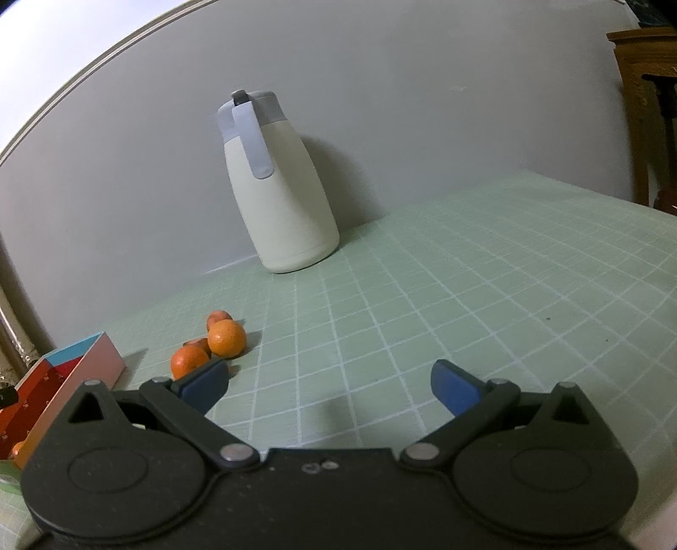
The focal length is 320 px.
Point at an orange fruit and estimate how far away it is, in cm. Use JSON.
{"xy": [227, 339], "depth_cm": 28.3}
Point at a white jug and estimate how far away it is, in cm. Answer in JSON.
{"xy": [280, 197], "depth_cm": 40.3}
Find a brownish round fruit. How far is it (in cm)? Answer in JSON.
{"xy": [201, 342], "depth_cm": 29.1}
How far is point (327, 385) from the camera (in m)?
0.22
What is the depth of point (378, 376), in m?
0.21
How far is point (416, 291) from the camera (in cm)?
29.5
